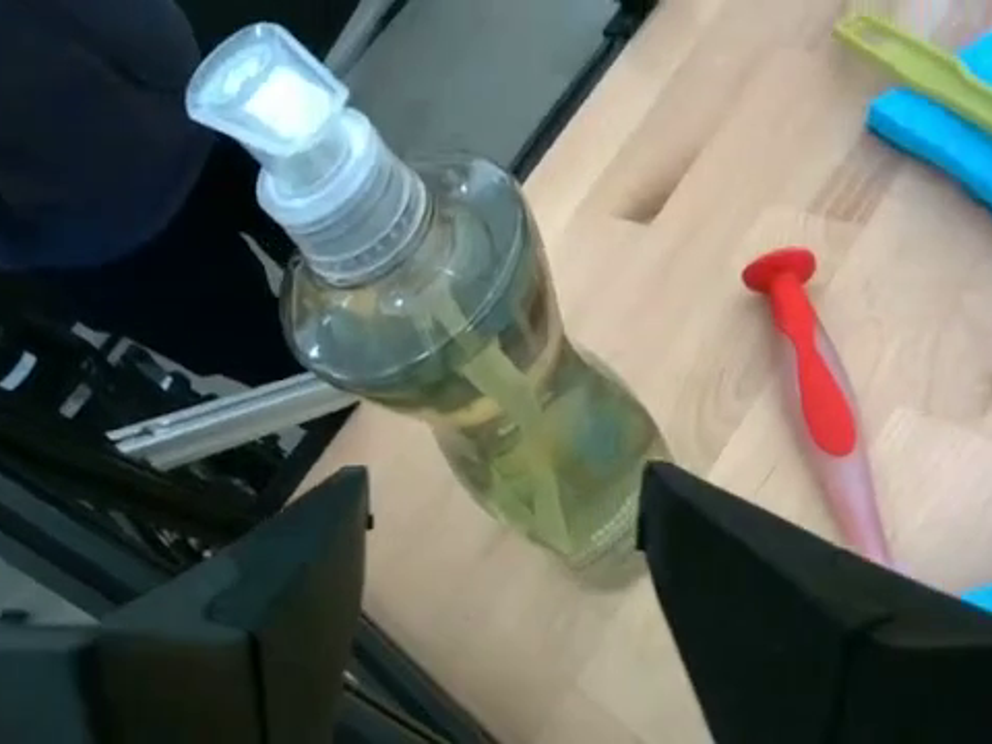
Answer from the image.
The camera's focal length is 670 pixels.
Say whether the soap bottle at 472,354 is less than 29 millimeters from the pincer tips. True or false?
False.
